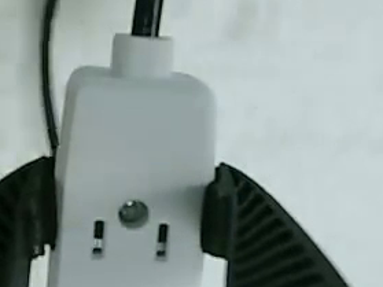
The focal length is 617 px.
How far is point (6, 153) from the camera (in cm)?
19.6
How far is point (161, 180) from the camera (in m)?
0.126
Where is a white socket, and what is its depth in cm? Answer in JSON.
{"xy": [129, 133], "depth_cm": 12.5}
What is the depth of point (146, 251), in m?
0.127
